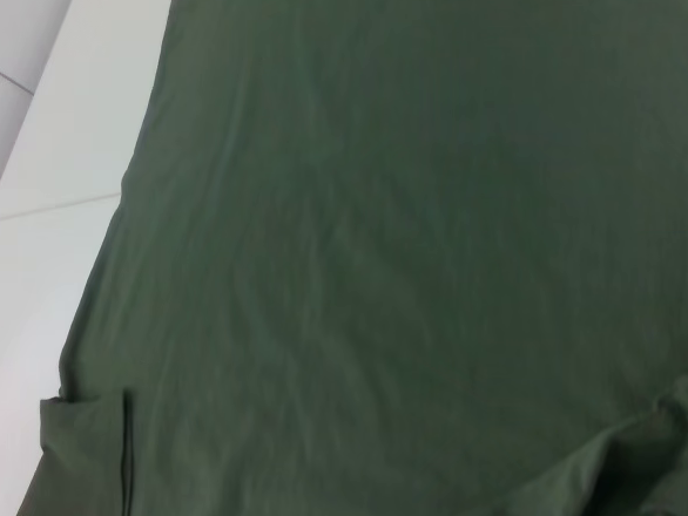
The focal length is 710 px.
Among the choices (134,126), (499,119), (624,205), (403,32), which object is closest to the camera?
(624,205)

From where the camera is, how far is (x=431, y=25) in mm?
477

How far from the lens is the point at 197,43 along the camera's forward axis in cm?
67.6

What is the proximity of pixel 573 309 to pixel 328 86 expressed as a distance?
268 mm

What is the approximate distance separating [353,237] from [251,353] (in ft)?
0.328

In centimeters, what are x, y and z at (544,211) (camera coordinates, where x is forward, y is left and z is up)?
(36.4, -10.2, 2.4)

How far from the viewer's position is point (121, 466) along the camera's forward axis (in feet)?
1.606

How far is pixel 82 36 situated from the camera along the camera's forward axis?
86.8cm

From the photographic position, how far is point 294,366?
0.429 meters

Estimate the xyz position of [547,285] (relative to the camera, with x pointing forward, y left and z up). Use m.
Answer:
(0.346, -0.099, -0.013)

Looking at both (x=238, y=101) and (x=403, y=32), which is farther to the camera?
(x=238, y=101)

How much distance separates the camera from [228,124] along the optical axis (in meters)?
0.586

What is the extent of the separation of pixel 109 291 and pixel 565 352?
1.305 feet

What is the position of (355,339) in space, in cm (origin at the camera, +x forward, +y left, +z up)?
(40.8, -0.6, -4.7)

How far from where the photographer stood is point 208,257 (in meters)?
0.528

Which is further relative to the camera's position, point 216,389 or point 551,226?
point 216,389

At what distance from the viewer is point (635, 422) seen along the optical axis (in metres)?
0.295

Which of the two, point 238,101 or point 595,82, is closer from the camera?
point 595,82

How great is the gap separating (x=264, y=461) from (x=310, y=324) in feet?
0.278

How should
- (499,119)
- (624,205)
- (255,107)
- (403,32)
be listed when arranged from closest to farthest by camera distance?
(624,205), (499,119), (403,32), (255,107)

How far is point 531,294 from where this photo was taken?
1.145 feet

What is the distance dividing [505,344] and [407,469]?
0.258 ft

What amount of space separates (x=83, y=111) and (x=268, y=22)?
280 mm
